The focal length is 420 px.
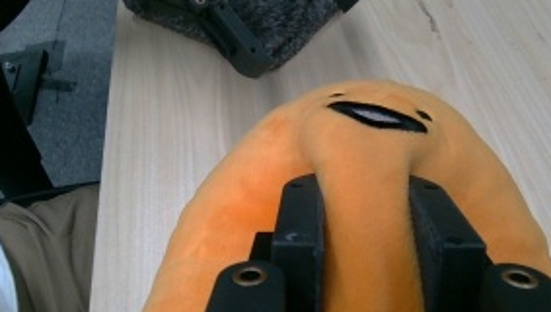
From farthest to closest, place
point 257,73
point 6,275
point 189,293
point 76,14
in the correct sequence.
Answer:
point 76,14
point 6,275
point 257,73
point 189,293

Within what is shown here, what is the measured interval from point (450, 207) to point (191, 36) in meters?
0.31

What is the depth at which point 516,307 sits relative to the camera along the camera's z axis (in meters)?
0.06

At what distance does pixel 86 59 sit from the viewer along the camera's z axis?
1.39m

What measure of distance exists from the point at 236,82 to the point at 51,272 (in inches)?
8.07

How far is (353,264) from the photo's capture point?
7.9cm

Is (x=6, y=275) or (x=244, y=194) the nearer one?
(x=244, y=194)

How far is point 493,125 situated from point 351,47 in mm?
126

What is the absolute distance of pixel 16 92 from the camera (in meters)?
1.29

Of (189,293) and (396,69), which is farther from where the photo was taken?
(396,69)

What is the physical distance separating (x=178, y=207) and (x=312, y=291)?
0.21 metres

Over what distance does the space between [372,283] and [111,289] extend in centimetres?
20.5

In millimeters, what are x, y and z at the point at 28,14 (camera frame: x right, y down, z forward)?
(-834, -478, 1547)

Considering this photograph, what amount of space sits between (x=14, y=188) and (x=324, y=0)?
426 mm

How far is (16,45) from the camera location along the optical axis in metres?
1.46

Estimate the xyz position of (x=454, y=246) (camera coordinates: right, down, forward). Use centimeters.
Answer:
(3.0, 1.5, 6.8)

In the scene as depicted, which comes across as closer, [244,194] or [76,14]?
[244,194]

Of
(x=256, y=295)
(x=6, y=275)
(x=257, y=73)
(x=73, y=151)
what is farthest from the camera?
(x=73, y=151)

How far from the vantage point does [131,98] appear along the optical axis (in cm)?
32.9

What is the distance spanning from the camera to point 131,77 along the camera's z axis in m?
0.34

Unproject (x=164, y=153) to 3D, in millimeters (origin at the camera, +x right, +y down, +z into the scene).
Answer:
(-74, -2, 296)

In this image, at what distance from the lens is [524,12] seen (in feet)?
1.14

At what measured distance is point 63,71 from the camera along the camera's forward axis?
136.6 centimetres
